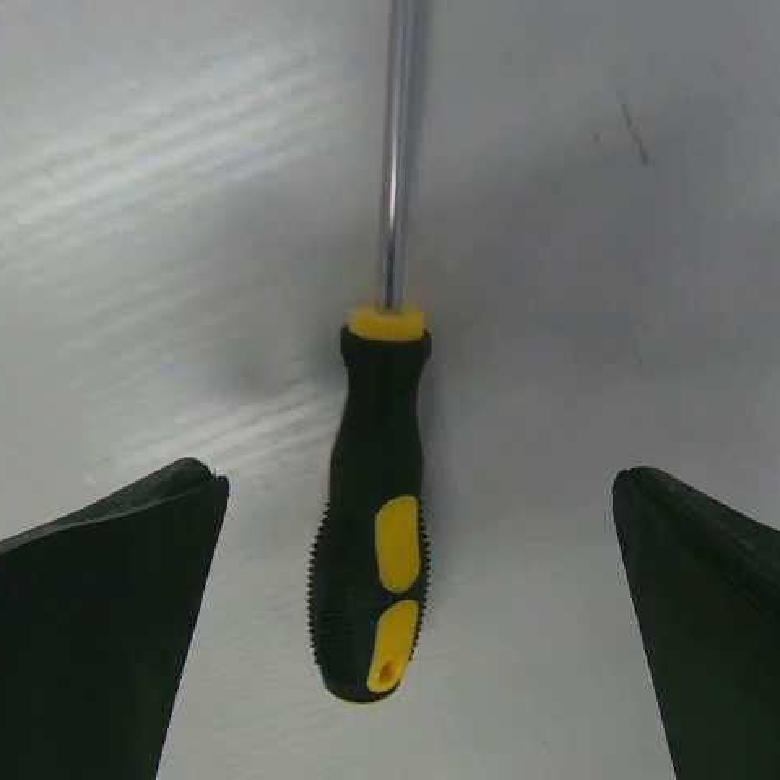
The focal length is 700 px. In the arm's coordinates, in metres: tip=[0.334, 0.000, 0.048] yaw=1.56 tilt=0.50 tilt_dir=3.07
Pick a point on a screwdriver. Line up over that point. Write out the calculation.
Screwdriver: at (369, 564)
Spot straight below the gripper: (415, 437)
Error right in the picture ~ -0.011 m
Error up in the picture ~ -0.029 m
Picture right, in the arm's axes = (cos(yaw), sin(yaw)) = (cos(1.56), sin(1.56)) = (0.011, 1.000)
Picture up, in the arm's axes = (-sin(yaw), cos(yaw)) = (-1.000, 0.011)
Move = error right * picture right + error up * picture up = -0.011 * (0.011, 1.000) + (-0.029) * (-1.000, 0.011) = (0.029, -0.011) m
New position = tip + move = (0.334, 0.000) + (0.029, -0.011) = (0.363, -0.011) m
Length of the move = sqrt(0.029**2 + (-0.011)**2) = 0.031 m
Lined up already (within 0.02 m)? 0.031 >= 0.02, so no
